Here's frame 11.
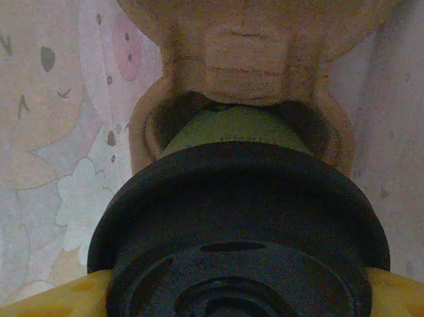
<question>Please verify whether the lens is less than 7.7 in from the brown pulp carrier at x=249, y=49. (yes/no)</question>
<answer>Yes.</answer>
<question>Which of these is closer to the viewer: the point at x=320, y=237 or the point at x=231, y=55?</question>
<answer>Pretty sure it's the point at x=320, y=237.</answer>
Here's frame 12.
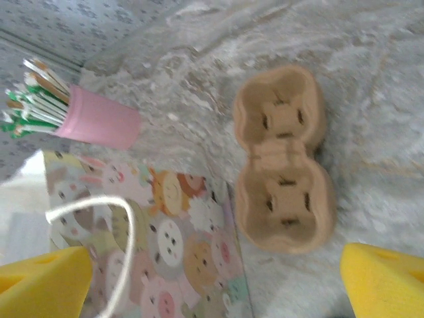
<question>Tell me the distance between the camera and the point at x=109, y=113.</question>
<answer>I'd estimate 20.8 in.</answer>
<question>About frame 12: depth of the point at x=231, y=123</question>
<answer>That's 17.3 in.</answer>
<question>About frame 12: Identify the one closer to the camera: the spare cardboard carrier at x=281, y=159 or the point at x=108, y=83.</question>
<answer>The spare cardboard carrier at x=281, y=159 is nearer.</answer>
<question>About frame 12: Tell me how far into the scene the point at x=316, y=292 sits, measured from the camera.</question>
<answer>It's roughly 12.4 in from the lens.</answer>
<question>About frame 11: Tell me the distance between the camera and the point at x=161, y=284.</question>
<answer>Around 2.9 in.</answer>
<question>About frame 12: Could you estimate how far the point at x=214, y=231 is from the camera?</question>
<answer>Roughly 13.9 in.</answer>
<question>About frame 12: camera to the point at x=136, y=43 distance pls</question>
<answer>I'd estimate 26.0 in.</answer>
